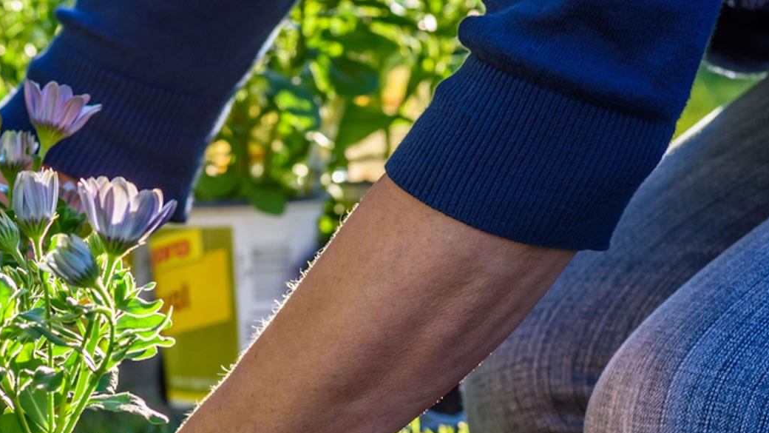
How much more distant from the viewpoint is the point at column 133, row 25 than the point at column 624, row 58?
=> about 23.7 centimeters
Give an estimate of the distance between the point at column 688, row 221 and the ribbed cuff seen at column 526, row 158.
=> about 39.3 centimeters
Find the distance between the point at column 474, row 94 and the point at column 624, row 58.
=> about 6.5 centimeters
Looking at this photo, what's the depth of the ribbed cuff seen at column 526, row 158?
=> about 81.2 centimeters
Please report the distance between the lens and the point at column 474, row 94.
=> about 82.3 centimeters
the depth at the point at column 688, row 221?
=> about 116.5 centimeters
